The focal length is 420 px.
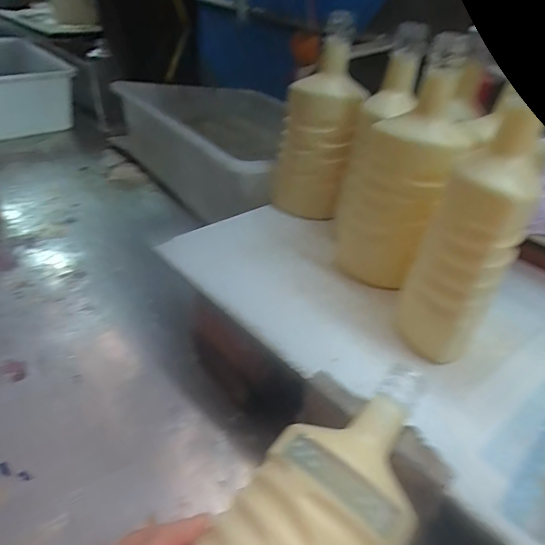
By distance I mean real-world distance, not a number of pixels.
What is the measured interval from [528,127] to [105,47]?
82.8 cm

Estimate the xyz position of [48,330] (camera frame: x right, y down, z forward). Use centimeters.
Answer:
(-28.8, 7.4, 53.6)

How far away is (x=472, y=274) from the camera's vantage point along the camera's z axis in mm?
341

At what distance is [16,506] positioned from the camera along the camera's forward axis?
0.372 meters

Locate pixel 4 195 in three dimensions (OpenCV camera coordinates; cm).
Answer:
(-48.0, -13.9, 74.7)

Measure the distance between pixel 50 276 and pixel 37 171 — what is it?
0.317 meters

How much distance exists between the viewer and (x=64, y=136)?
91.0 centimetres

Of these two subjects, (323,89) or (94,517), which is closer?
(94,517)

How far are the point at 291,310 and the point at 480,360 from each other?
0.191 metres

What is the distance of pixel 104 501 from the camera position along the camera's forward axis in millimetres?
384

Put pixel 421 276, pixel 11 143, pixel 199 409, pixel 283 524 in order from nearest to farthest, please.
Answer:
pixel 283 524 → pixel 421 276 → pixel 199 409 → pixel 11 143

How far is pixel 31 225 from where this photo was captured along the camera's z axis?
2.305 ft

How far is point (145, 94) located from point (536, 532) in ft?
2.785

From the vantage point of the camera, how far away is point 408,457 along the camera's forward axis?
28.0cm

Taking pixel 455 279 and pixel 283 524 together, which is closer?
pixel 283 524

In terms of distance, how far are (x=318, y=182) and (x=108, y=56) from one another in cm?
58.8

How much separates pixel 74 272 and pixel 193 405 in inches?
11.71

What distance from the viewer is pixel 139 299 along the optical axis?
0.598 metres

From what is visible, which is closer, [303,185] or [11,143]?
[303,185]

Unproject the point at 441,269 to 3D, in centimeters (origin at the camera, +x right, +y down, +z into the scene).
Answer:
(14.9, -0.3, 36.7)

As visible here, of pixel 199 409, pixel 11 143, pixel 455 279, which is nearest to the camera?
pixel 455 279

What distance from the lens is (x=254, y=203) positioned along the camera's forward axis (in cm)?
61.0

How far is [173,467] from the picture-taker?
41.7 centimetres
